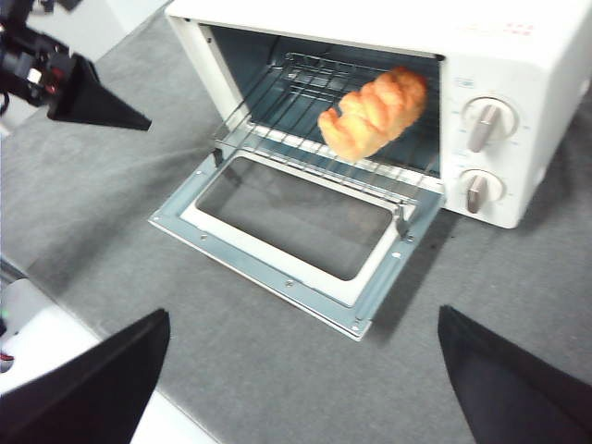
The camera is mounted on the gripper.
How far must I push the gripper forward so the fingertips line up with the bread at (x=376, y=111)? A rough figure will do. Approximately 28 cm.
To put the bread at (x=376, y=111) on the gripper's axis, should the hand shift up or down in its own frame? Up.
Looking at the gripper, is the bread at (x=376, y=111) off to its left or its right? Right.
